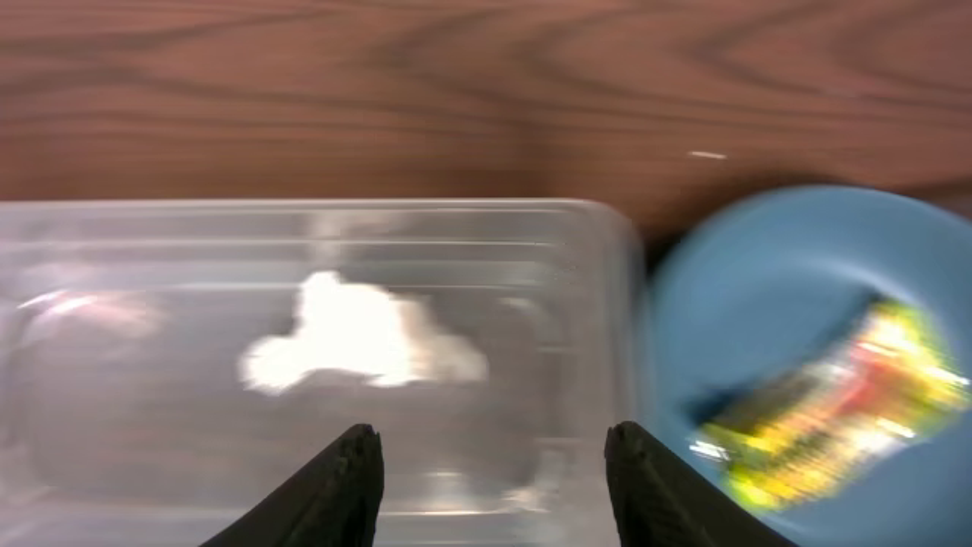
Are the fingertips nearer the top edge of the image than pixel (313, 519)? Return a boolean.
true
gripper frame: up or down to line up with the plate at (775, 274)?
down
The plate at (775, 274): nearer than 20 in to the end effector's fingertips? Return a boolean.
true
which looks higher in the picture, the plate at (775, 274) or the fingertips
the plate at (775, 274)
